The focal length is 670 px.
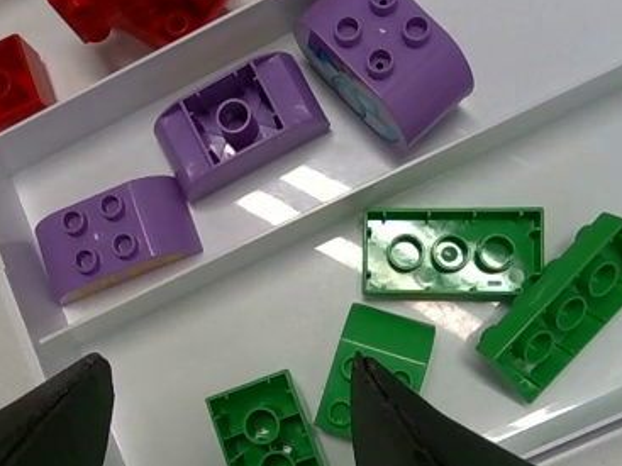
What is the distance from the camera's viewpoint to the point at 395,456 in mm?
102

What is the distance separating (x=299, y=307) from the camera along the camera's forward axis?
0.258 meters

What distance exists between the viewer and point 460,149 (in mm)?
245

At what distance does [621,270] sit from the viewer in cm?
24.0

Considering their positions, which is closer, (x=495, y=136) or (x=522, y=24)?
(x=495, y=136)

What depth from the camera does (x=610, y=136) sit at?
0.856 feet

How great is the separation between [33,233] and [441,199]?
16.7 centimetres

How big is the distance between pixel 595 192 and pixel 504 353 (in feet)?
0.242

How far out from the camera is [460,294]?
0.244m

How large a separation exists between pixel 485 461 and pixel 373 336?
15.0 centimetres

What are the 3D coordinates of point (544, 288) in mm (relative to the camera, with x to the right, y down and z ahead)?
(77, 19, 225)

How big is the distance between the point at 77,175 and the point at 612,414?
8.74 inches

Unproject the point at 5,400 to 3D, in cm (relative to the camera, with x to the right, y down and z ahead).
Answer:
(-12.8, 7.0, 26.4)

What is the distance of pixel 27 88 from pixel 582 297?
0.737 ft

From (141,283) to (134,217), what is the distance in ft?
0.100

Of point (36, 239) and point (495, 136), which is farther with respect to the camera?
point (36, 239)

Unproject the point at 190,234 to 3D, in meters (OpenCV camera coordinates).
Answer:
(-0.048, 0.001, 0.261)

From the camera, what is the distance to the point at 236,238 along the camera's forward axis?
0.872 feet

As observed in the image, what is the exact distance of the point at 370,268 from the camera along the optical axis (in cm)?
25.1

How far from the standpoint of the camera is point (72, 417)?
4.39 inches

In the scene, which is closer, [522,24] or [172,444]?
[172,444]
